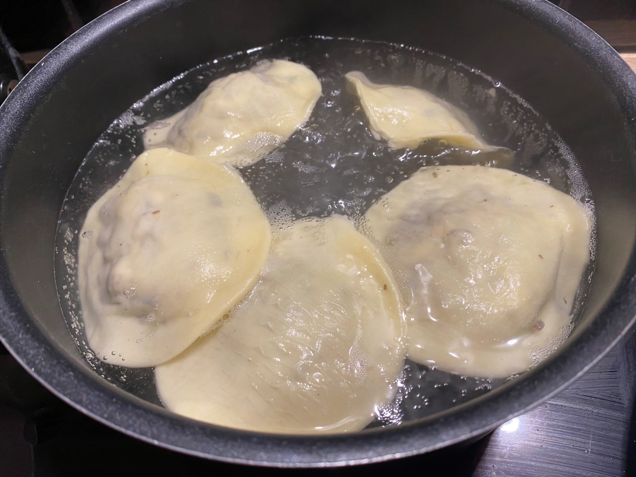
Any idea how wide the folded ravioli at <298, 342> is? A rough figure will do. Reply in plain English. The real-world width of the folded ravioli at <298, 342> is close to 0.09 metres.
From where this photo was taken, how far away is the folded ravioli at <298, 342>? A rough figure will do. Reply in plain English. The estimated depth of the folded ravioli at <298, 342> from the camera is 0.19 metres.
